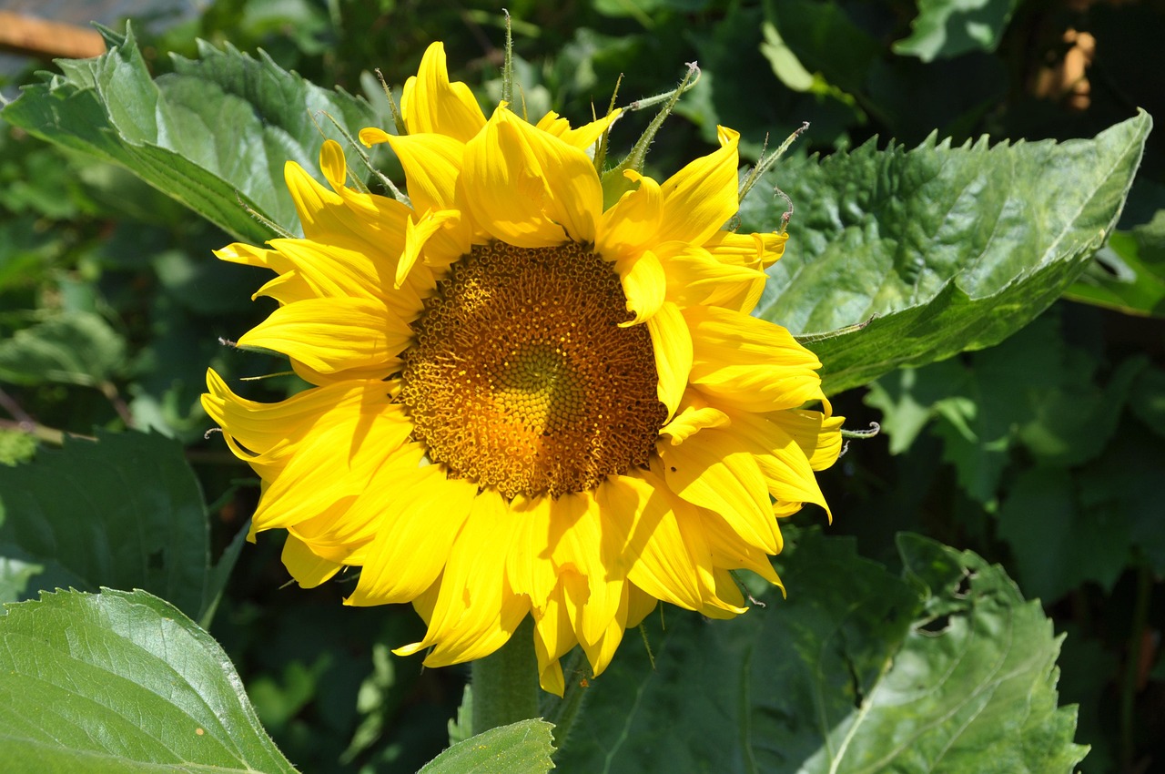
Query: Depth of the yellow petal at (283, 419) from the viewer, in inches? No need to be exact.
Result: About 21 in.
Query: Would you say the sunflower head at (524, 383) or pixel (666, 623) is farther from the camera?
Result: The farther one is pixel (666, 623).
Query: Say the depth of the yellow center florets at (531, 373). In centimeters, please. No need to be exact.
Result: It's 56 cm away.
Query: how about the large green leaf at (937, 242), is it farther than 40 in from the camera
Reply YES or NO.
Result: NO.
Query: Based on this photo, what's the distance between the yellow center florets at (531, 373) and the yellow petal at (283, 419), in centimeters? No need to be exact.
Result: Straight line: 8 cm.
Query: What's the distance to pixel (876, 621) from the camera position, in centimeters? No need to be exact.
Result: Somewhere near 66 cm.
